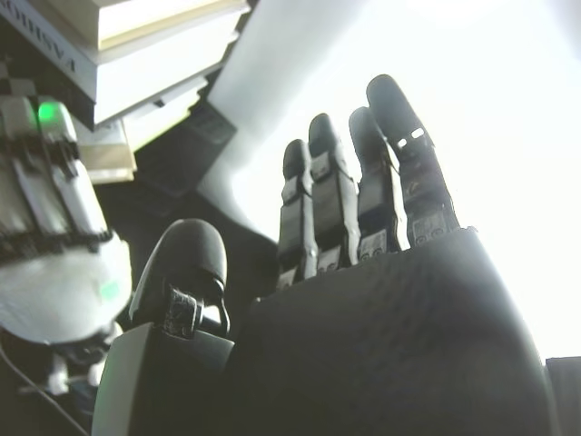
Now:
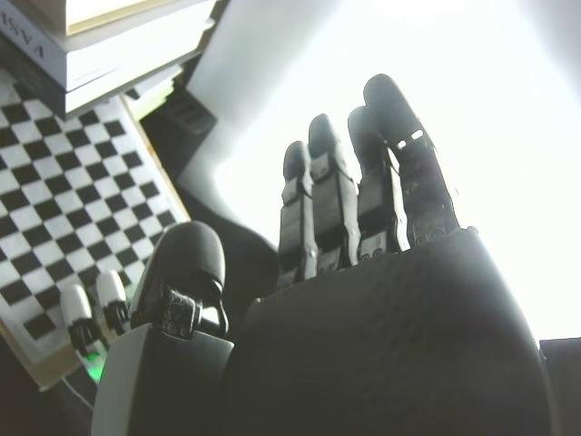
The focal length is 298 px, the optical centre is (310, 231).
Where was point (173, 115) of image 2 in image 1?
[195, 126]
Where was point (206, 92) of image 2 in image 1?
[227, 103]
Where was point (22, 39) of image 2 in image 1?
[54, 54]
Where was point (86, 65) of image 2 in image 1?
[115, 78]
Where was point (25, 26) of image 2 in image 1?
[59, 41]
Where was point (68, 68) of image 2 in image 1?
[98, 80]
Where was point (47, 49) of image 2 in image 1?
[79, 63]
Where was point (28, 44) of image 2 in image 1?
[60, 59]
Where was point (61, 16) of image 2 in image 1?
[93, 32]
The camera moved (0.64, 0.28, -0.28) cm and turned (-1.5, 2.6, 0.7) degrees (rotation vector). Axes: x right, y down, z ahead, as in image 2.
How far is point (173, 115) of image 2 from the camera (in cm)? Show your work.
Match in image 1: (195, 126)
Lens distortion: small
Without the rotation = (195, 126) rotated by (1.5, -2.6, -0.7) degrees = (177, 117)
Parallax in x = 177 - 173 = 4 px, too small to triangulate
Depth: about 57.0 cm
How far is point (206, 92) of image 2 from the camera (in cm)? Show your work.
Match in image 1: (227, 103)
Lens distortion: small
Without the rotation = (227, 103) rotated by (1.5, -2.6, -0.7) degrees = (209, 93)
Parallax in x = 209 - 206 = 3 px, too small to triangulate
Depth: about 57.3 cm
